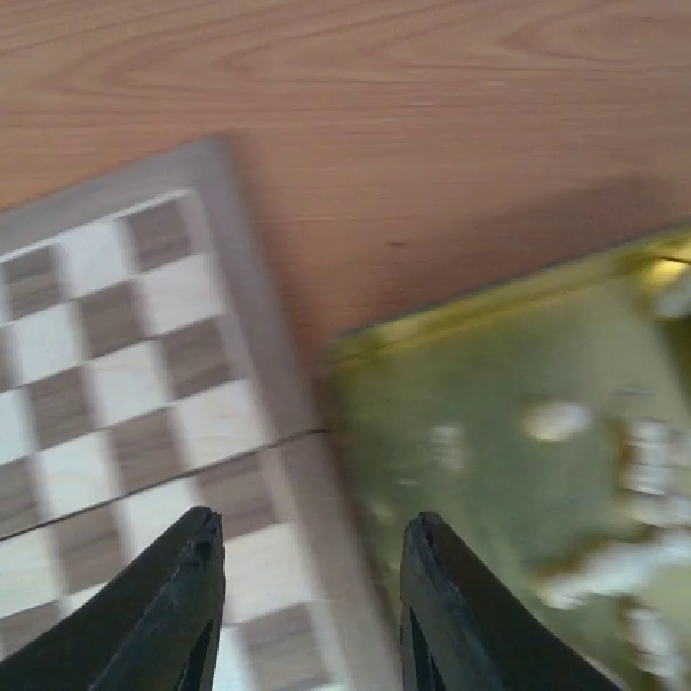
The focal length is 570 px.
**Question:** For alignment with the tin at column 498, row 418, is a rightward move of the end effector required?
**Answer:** Yes.

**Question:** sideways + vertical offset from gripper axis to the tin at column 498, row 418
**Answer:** 7.6 centimeters to the right; 6.5 centimeters down.

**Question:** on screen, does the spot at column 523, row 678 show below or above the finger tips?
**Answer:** Below.

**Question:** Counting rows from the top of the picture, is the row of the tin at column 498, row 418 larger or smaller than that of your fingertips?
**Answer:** Smaller.

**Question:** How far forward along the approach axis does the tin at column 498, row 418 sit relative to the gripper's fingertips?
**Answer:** Approximately 12.7 centimeters.

